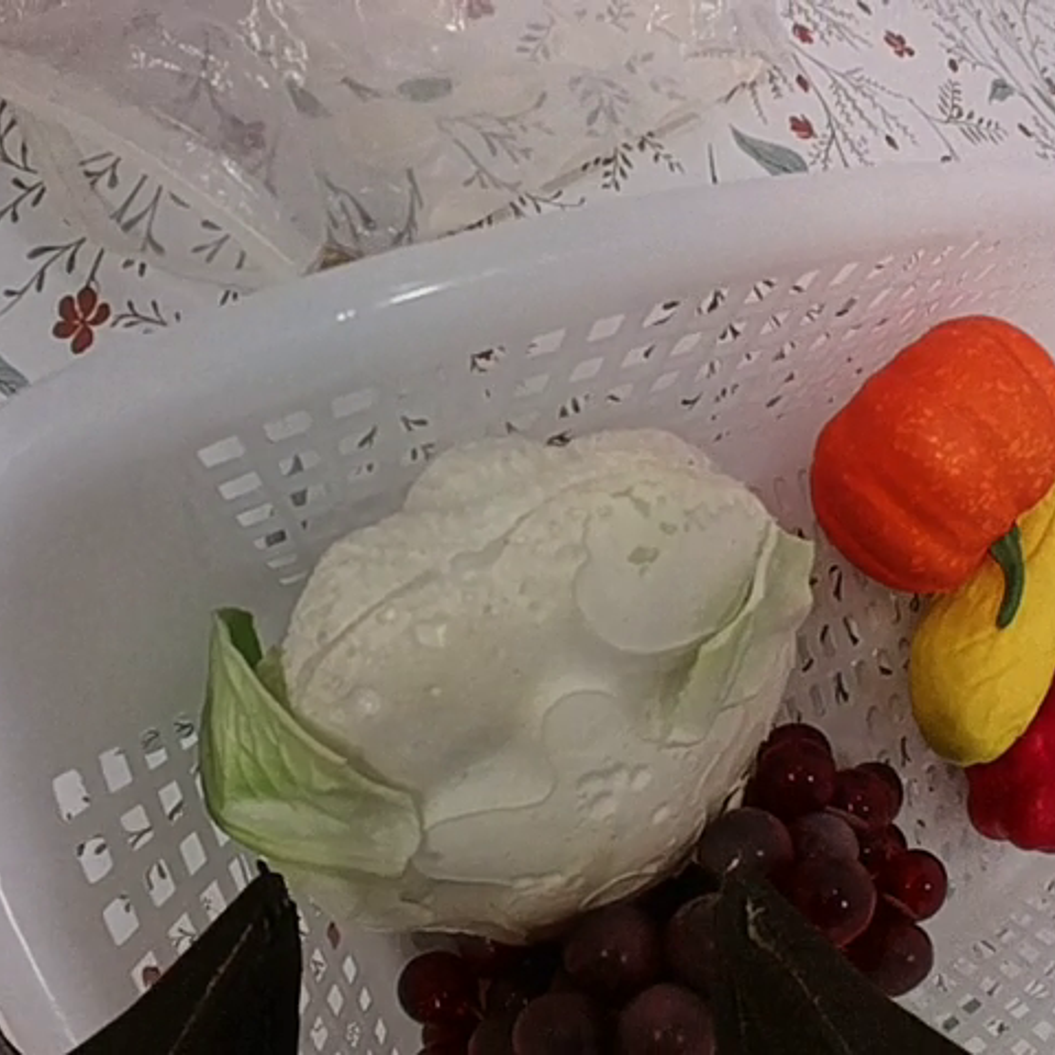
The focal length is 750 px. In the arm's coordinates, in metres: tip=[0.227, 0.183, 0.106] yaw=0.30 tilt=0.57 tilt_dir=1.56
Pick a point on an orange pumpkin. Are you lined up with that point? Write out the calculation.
Orange pumpkin: pixel (957, 438)
Spot straight below the gripper: (478, 857)
Gap right in the image ≈ 0.112 m
Gap up in the image ≈ 0.074 m
Image right, in the arm's axes = (cos(yaw), sin(yaw)) = (cos(0.30), sin(0.30)) = (0.955, 0.296)
Image up, in the arm's axes = (-sin(yaw), cos(yaw)) = (-0.296, 0.955)
Move = gap right × image right + gap up × image up = 0.112 × (0.955, 0.296) + 0.074 × (-0.296, 0.955) = (0.085, 0.104) m
New position = tip + move = (0.227, 0.183) + (0.085, 0.104) = (0.312, 0.287) m
Distance to move = √(0.085² + 0.104²) = 0.134 m
Lined up (within 0.02 m)? 0.134 ≥ 0.02, so no
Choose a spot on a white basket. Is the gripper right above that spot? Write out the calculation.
White basket: pixel (161, 484)
Spot straight below the gripper: (478, 857)
Gap right in the image ≈ -0.046 m
Gap up in the image ≈ 0.059 m
Image right, in the arm's axes = (cos(yaw), sin(yaw)) = (cos(0.30), sin(0.30)) = (0.955, 0.296)
Image up, in the arm's axes = (-sin(yaw), cos(yaw)) = (-0.296, 0.955)
Move = gap right × image right + gap up × image up = -0.046 × (0.955, 0.296) + 0.059 × (-0.296, 0.955) = (-0.061, 0.043) m
New position = tip + move = (0.227, 0.183) + (-0.061, 0.043) = (0.166, 0.226) m
Distance to move = √((-0.061)² + 0.043²) = 0.075 m
Lined up (within 0.02 m)? 0.075 ≥ 0.02, so no
